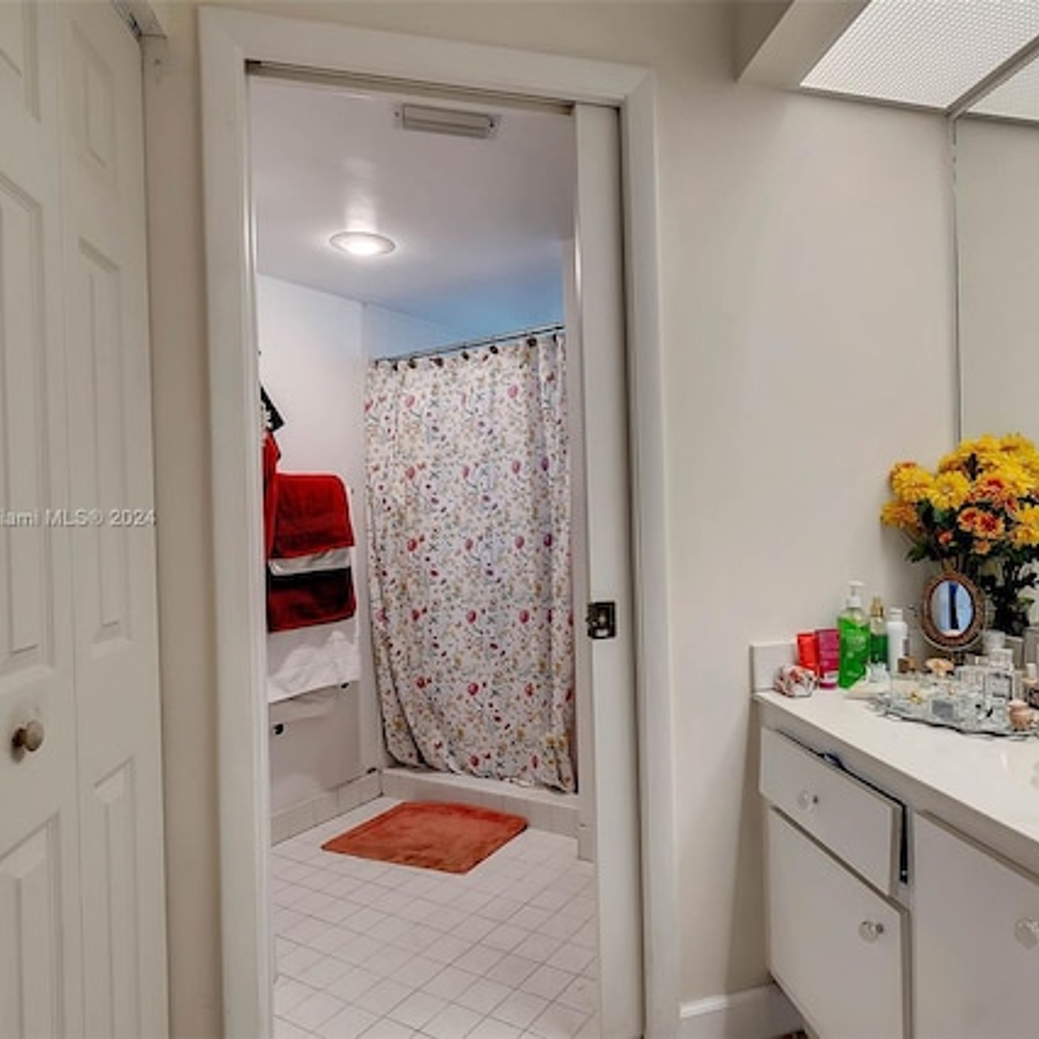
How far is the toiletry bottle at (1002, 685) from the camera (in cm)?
129.0
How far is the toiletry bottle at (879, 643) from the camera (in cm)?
154.3
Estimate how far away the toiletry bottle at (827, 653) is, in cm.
153.3
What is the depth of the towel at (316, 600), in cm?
267.4
